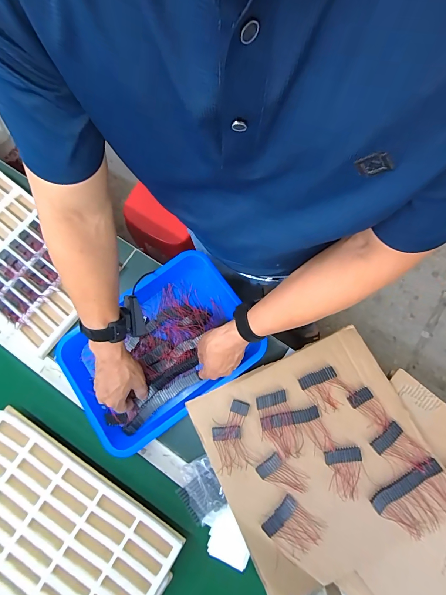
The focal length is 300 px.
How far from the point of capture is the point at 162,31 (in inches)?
6.23

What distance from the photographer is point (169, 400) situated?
1.925 ft

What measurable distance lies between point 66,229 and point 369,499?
618 millimetres

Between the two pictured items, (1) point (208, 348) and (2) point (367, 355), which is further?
(2) point (367, 355)

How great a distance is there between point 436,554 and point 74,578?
0.595 meters

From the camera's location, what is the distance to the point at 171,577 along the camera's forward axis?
0.511 meters

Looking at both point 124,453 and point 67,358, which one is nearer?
point 124,453

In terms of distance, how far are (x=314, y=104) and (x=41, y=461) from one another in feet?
2.223

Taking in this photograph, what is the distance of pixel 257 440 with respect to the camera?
1.723 feet

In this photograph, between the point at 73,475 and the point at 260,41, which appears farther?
the point at 73,475

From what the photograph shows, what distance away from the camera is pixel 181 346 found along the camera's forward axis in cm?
58.8

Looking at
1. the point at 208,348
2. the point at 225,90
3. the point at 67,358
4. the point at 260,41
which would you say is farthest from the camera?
the point at 67,358

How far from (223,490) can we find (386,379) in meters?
0.357

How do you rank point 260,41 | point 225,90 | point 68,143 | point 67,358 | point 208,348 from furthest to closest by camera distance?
point 67,358 → point 208,348 → point 68,143 → point 225,90 → point 260,41

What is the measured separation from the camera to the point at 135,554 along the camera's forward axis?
19.74 inches

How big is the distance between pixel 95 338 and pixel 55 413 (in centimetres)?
33.9

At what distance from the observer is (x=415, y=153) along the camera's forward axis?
0.605 ft

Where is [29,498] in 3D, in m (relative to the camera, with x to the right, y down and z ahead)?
(-0.344, 0.357, 0.524)

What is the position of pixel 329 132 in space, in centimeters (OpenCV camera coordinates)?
(6.9, -10.8, 19.2)

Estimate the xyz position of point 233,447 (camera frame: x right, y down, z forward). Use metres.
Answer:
(0.019, 0.264, 0.521)

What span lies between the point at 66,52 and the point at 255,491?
613mm

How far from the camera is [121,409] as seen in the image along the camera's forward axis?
20.28 inches

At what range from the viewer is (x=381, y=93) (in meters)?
0.162
